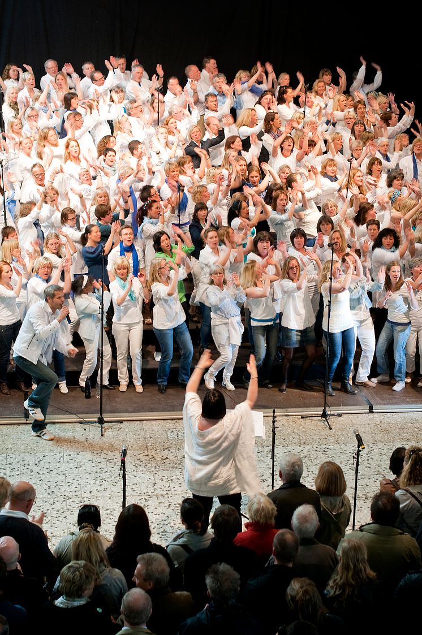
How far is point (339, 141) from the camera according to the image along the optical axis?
11.3m

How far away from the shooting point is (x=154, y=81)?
1259cm

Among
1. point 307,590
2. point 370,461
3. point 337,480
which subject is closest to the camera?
point 307,590

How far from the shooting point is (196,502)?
16.1 ft

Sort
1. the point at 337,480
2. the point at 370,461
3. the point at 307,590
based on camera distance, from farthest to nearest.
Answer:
the point at 370,461 > the point at 337,480 > the point at 307,590

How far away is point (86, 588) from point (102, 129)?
8.76 metres

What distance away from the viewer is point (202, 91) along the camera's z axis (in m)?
12.7

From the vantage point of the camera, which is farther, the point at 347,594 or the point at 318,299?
the point at 318,299

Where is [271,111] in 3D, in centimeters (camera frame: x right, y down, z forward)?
(87, -297, 1166)

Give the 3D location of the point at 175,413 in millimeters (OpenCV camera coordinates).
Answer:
(-361, 983, 8281)

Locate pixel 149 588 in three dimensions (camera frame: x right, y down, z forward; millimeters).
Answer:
(-320, 1404, 4188)

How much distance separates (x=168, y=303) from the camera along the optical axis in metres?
8.60

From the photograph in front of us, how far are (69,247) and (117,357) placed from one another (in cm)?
134

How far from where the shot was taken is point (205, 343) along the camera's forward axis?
9266 millimetres

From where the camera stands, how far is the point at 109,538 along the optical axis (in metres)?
6.19

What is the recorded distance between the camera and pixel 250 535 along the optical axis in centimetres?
488

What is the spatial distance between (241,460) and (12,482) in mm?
2309

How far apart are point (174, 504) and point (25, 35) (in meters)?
9.91

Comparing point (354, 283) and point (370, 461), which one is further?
point (354, 283)

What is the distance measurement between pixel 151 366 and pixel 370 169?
3976 mm

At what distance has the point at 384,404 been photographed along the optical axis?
878cm

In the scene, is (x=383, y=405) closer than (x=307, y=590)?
No

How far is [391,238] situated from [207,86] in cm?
494
